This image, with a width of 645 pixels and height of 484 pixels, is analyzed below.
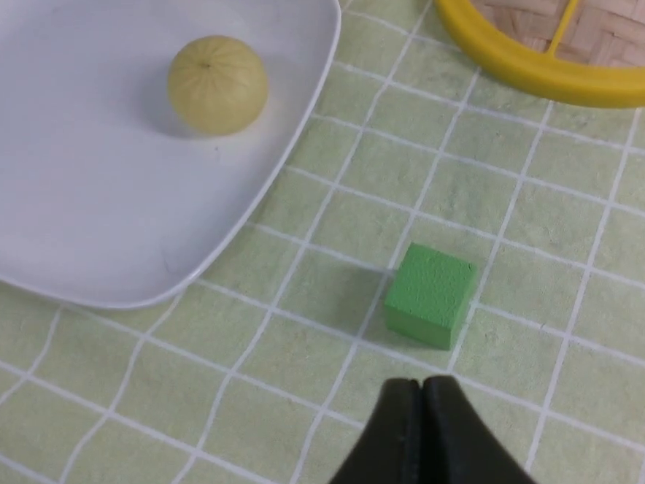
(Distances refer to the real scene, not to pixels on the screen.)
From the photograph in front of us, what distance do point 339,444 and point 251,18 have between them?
0.27 m

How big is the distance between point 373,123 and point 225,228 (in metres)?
0.11

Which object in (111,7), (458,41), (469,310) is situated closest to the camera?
(469,310)

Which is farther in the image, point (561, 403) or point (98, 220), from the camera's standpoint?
point (98, 220)

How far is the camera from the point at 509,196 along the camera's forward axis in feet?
1.16

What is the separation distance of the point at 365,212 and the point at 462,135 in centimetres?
7.5

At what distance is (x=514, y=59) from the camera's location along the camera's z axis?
0.38 m

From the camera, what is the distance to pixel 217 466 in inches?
12.06

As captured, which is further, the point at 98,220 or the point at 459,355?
the point at 98,220

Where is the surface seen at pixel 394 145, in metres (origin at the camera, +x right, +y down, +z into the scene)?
(0.041, -0.055, 0.379)

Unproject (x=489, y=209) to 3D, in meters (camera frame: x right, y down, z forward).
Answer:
(0.090, -0.017, 0.351)

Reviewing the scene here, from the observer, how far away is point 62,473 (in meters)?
0.32

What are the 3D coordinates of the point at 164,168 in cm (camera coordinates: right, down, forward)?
(-8.8, -4.1, 38.7)

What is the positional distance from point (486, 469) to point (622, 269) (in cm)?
27.7

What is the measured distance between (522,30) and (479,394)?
0.22 m

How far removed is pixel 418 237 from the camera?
1.144ft

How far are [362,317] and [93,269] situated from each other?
0.471ft

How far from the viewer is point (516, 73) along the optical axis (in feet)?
1.25

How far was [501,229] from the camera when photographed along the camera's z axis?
1.129ft

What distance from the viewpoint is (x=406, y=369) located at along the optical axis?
12.42 inches

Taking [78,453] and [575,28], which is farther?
[575,28]

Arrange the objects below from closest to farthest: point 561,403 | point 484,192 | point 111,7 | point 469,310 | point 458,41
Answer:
1. point 561,403
2. point 469,310
3. point 484,192
4. point 458,41
5. point 111,7

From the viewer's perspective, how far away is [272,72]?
410 millimetres
